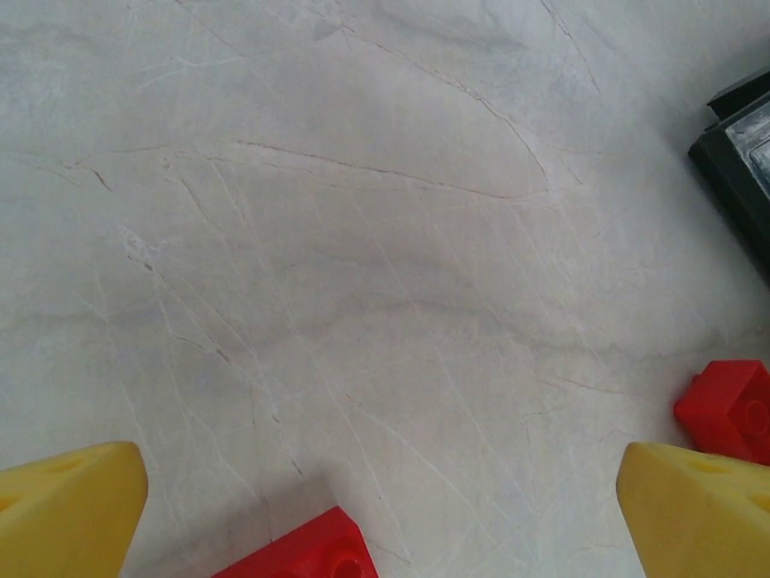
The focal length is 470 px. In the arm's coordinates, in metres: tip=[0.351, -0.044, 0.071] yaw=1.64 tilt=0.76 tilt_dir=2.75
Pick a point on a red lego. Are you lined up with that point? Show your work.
Red lego: at (723, 412)
Going straight down, the gripper lands at: (312, 443)
Offset right in the image: about 0.145 m
Offset up in the image: about 0.006 m
Image right, in the arm's axes = (cos(yaw), sin(yaw)) = (cos(1.64), sin(1.64)) = (-0.069, 0.998)
Image up, in the arm's axes = (-sin(yaw), cos(yaw)) = (-0.998, -0.069)
Move = offset right * image right + offset up * image up = 0.145 * (-0.069, 0.998) + 0.006 * (-0.998, -0.069) = (-0.016, 0.144) m
Goal = tip + move = (0.351, -0.044) + (-0.016, 0.144) = (0.335, 0.100) m
Length of the move = sqrt((-0.016)^2 + 0.144^2) = 0.145 m
Lined up (within 0.02 m)? 0.145 >= 0.02, so no
